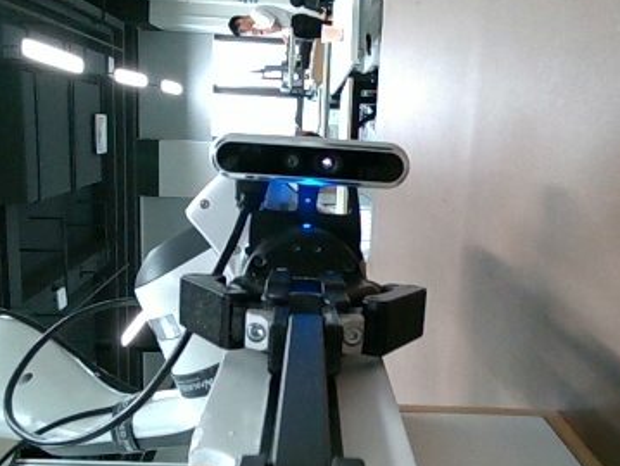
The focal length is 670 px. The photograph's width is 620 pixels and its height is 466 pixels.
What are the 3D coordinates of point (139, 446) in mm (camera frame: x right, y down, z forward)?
(-138, 173, 542)

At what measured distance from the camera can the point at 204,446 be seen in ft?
0.733

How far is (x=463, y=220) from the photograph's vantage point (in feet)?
2.109

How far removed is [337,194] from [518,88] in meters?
0.207

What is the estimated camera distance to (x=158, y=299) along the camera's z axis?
1.655ft

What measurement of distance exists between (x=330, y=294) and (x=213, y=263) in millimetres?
198

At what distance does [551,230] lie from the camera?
0.419 metres

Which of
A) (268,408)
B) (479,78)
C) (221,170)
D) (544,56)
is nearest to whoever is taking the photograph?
(268,408)

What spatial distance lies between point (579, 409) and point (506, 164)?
0.712ft

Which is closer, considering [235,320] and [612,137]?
[235,320]

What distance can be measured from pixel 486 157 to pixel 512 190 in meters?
0.080

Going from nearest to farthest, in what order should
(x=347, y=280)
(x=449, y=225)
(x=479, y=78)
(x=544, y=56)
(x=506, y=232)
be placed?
(x=347, y=280)
(x=544, y=56)
(x=506, y=232)
(x=479, y=78)
(x=449, y=225)

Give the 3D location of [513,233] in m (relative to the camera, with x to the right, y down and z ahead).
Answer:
(0.153, 0.001, 0.493)

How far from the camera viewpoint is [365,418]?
0.766ft

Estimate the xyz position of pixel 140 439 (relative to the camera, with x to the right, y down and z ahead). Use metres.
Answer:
(-0.135, 0.166, 0.538)

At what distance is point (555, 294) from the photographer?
1.339 feet

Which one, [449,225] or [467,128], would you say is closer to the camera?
[467,128]

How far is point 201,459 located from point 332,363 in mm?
61

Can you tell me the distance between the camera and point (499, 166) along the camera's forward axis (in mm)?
534

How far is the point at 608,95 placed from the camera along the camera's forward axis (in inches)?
13.68

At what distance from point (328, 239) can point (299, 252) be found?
0.057 feet

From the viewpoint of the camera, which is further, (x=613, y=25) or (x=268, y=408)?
(x=613, y=25)

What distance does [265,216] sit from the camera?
35.6cm
